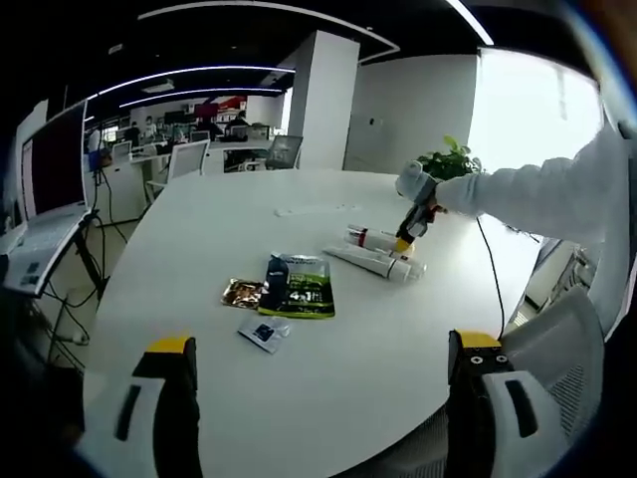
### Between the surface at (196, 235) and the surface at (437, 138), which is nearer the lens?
I'd say the surface at (196, 235).

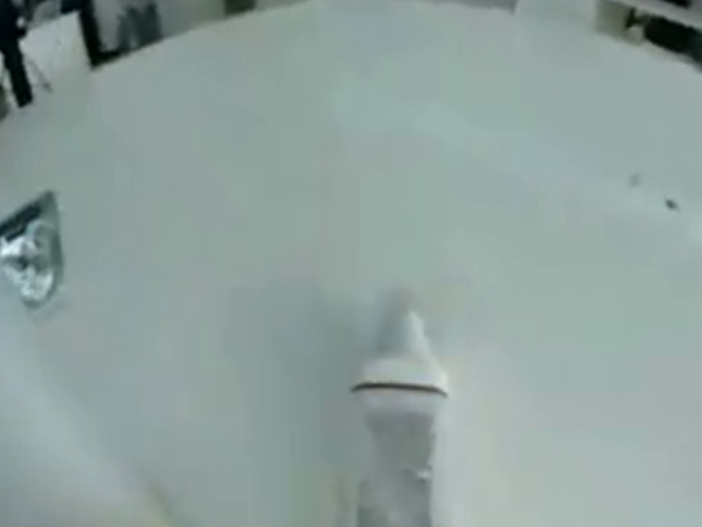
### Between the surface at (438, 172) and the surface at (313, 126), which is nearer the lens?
I'd say the surface at (438, 172).

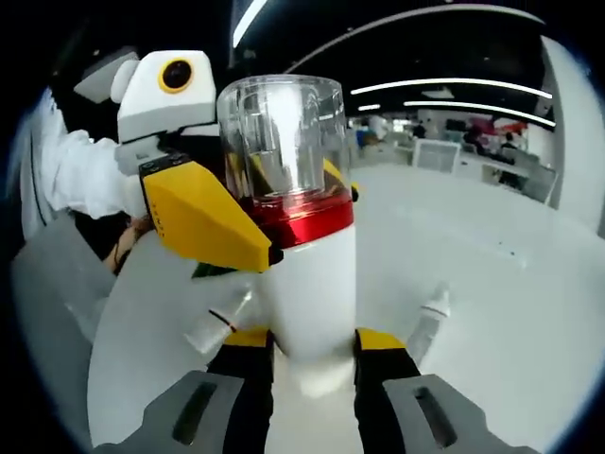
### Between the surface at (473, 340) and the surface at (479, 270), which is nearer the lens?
I'd say the surface at (473, 340).

